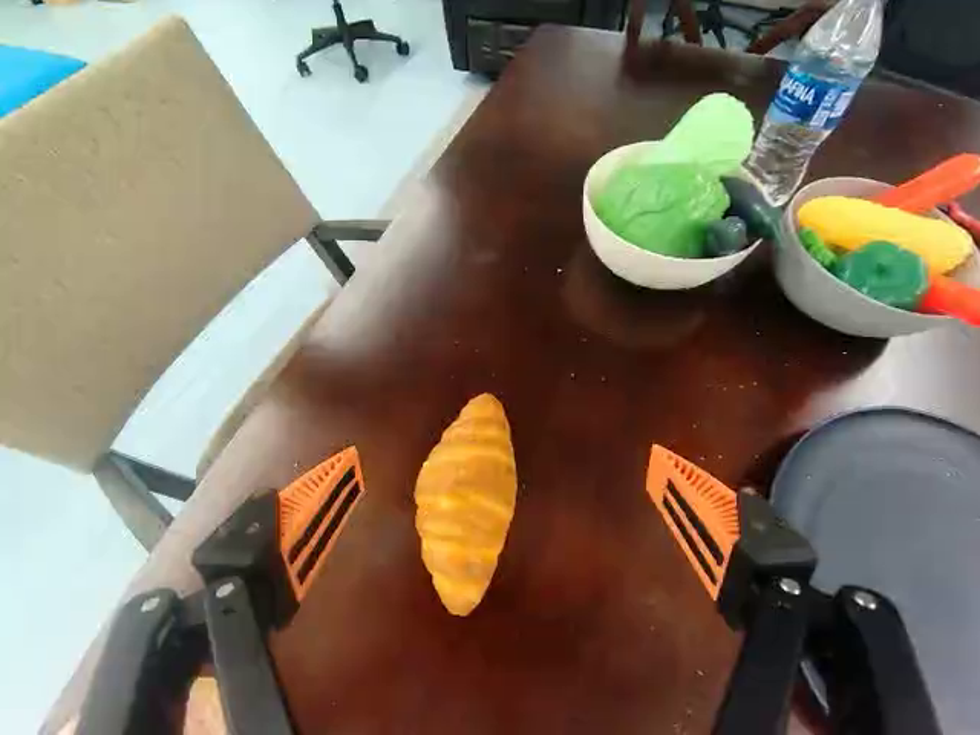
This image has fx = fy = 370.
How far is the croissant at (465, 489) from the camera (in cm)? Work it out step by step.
Physical span ≈ 13.5 cm
Edge pixels: (465, 406), (465, 614)
Span in the image = 614 − 406 = 208 px
Depth = focal length × physical span ÷ span in the image = 370 × 13.5 ÷ 208 = 24.0 cm
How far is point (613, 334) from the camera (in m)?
0.337
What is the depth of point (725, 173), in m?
0.324
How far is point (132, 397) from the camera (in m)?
0.494
